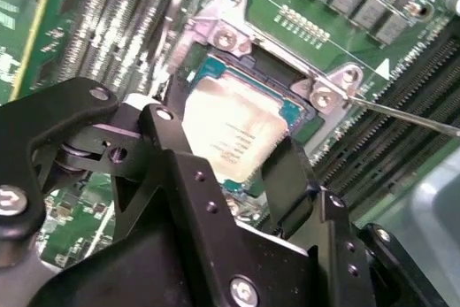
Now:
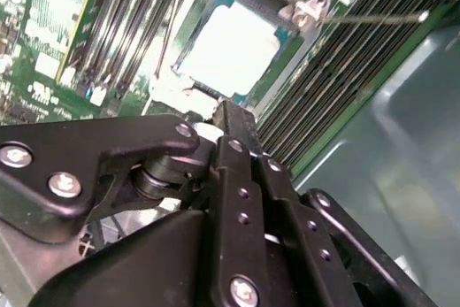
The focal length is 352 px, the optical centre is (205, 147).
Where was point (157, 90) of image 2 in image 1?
hidden
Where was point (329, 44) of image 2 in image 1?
[359, 128]
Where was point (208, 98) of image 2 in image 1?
hidden
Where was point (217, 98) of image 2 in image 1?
hidden
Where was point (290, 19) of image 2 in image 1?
[307, 96]
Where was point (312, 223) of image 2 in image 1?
on the gripper
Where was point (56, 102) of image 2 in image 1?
hidden
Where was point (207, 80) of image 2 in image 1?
hidden
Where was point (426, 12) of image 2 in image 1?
out of view
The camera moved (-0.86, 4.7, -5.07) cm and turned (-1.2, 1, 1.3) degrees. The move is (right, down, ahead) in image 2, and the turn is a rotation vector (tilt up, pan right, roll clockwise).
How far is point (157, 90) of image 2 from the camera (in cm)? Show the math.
Same point in image 1: hidden, so can't triangulate
Depth by eye ≈ 22.5 cm
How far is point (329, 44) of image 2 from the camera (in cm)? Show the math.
Same point in image 1: (359, 128)
Lens distortion: small
With the camera's turn undone = (359, 128) rotated by (1.2, -1, -1.3) degrees = (351, 117)
Disparity in y = 117 − 44 = 73 px
Pixels from centre = 117 − 147 = -30 px
Depth = (focal length × move down − pixels from centre × move ahead) ÷ disparity = (352 × 4.7 − (-30) × (-5.07)) ÷ 73 = (1654.4 − 152.1) ÷ 73 = 1502.3 ÷ 73 = 20.6 cm
